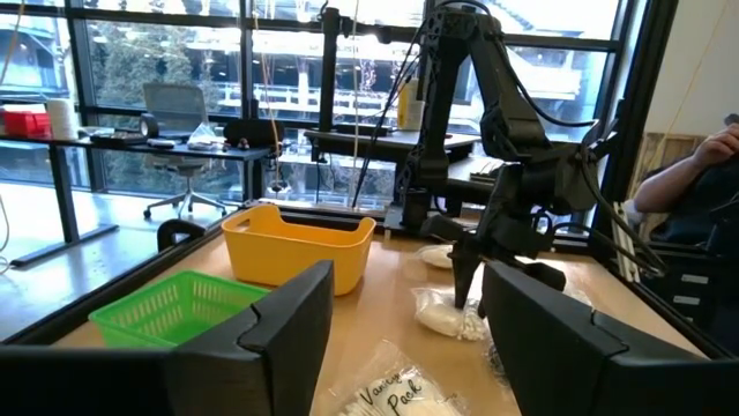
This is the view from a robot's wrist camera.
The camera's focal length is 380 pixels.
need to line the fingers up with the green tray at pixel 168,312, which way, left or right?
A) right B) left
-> B)
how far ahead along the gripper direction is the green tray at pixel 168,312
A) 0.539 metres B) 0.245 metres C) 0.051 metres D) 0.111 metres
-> B)
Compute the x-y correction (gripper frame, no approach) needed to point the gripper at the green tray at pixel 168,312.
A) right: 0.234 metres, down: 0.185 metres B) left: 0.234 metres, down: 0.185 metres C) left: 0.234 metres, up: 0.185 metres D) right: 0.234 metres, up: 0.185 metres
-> B)
